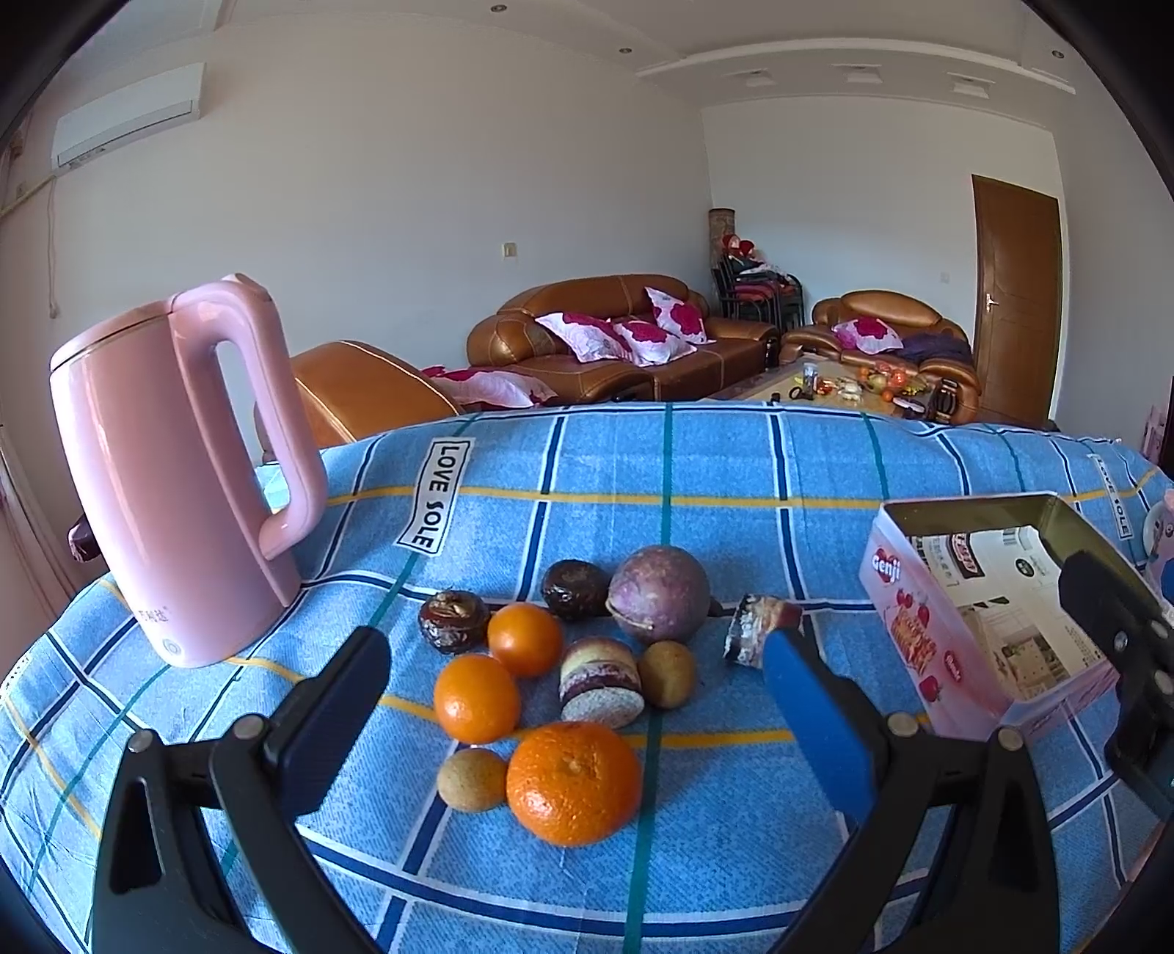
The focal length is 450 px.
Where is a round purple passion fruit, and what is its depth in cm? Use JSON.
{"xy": [658, 594], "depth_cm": 18.8}
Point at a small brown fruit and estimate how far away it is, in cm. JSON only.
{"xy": [470, 780], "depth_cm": 13.5}
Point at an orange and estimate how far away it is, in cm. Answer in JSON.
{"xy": [572, 776], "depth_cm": 12.2}
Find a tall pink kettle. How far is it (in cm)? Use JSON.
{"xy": [197, 555], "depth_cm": 19.2}
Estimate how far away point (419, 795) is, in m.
0.14
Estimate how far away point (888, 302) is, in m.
2.70
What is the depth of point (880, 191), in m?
2.49
